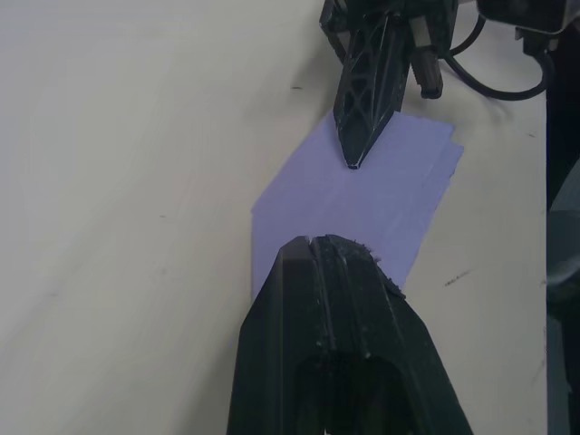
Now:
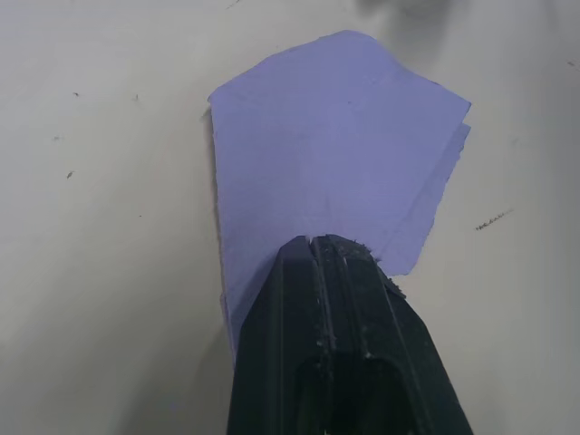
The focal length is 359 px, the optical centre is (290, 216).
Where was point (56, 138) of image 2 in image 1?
[155, 249]
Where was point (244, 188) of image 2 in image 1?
hidden
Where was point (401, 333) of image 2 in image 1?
on the gripper
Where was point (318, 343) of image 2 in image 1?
on the gripper
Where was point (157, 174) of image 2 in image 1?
[219, 267]
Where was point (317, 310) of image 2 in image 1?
on the gripper
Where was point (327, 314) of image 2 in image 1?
on the gripper
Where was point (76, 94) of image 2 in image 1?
[163, 219]
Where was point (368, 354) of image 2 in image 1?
on the gripper
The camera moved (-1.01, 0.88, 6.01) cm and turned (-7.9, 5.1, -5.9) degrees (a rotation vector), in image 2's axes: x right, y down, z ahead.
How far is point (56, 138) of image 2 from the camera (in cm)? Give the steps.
Same point in image 1: (155, 249)
Lens distortion: small
With the camera's turn undone = (155, 249) rotated by (7.9, -5.1, 5.9) degrees = (117, 183)
Shift in x = 117 - 56 = 61 px
Pixels from centre = 117 - 290 = -173 px
Depth = (focal length × move right - pixels from centre × move ahead) / shift = (359 × (-1.01) - (-173) × 6.01) / 61 = (-362.59 - (-1039.73)) / 61 = 677.14 / 61 = 11.1 cm
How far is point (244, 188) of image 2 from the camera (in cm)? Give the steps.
Same point in image 1: hidden, so can't triangulate
Depth by eye ≈ 10.2 cm
